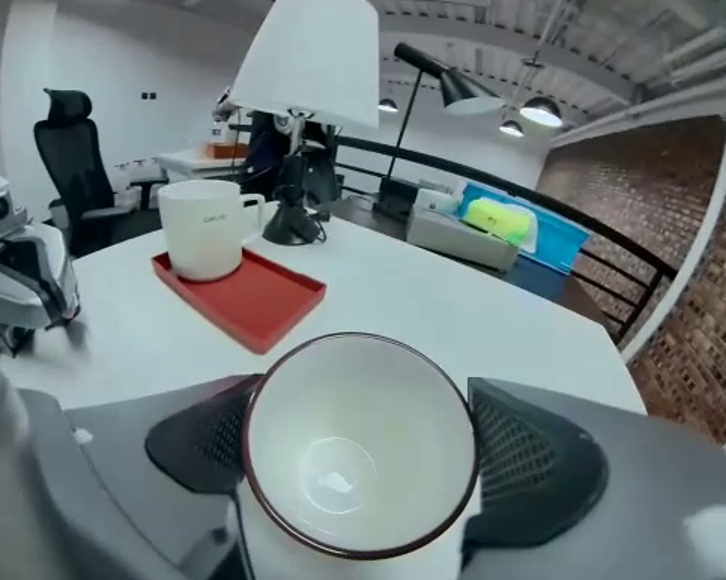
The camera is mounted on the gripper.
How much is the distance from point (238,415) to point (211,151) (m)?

Around 1.432 meters.

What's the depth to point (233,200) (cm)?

It's about 20.3 centimeters away.

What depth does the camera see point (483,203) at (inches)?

17.5 inches from the camera.

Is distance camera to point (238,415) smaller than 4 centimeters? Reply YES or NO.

NO

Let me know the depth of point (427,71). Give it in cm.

Depth: 42.4 centimeters.

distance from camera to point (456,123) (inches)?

Somewhere near 143.6 inches.

